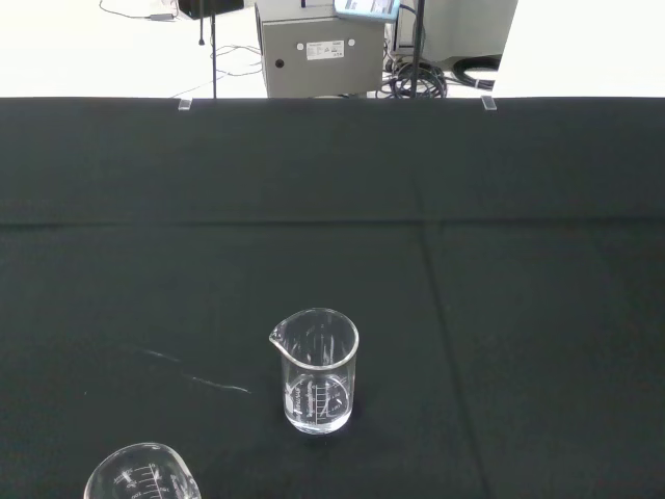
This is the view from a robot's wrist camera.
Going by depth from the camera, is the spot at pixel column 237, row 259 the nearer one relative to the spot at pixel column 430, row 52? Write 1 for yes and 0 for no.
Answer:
1
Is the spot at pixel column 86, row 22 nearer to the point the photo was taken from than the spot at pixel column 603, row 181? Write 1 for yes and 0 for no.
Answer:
0
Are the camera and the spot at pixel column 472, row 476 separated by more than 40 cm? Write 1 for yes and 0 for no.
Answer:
1
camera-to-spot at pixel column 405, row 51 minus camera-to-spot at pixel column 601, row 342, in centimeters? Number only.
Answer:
192.7
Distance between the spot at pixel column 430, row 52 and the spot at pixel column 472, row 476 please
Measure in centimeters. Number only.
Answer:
233.2
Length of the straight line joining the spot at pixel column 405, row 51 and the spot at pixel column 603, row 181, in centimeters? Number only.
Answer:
184.7
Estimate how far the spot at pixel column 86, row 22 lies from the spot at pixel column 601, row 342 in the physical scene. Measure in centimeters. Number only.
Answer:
298.4
